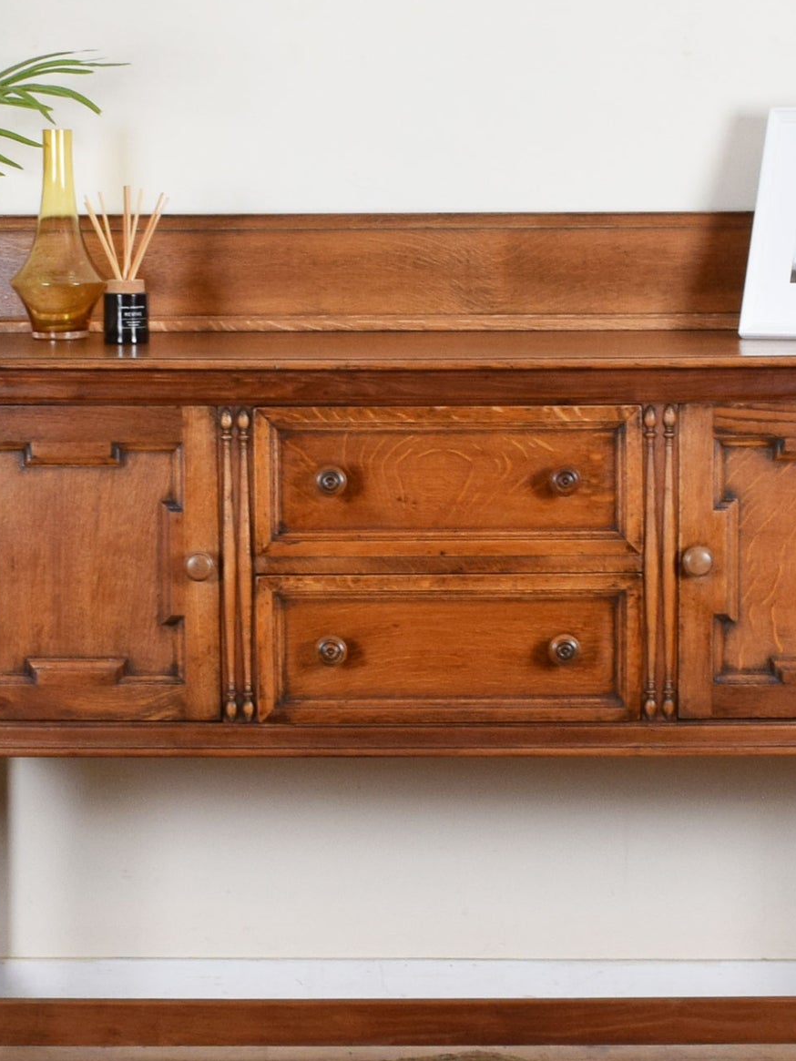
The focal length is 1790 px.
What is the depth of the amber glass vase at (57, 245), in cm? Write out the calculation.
Opposite edges: (43, 132), (86, 328)
Actual size ≈ 30.3 cm
Apparent size = sqrt((86 - 43)^2 + (328 - 132)^2) = 201 px
Depth = focal length * actual size / apparent size = 1790 * 30.3 / 201 = 269.8 cm
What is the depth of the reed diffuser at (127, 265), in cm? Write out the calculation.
Opposite edges: (127, 186), (107, 341)
Actual size ≈ 23.5 cm
Apparent size = sqrt((127 - 107)^2 + (341 - 186)^2) = 156 px
Depth = focal length * actual size / apparent size = 1790 * 23.5 / 156 = 269.6 cm
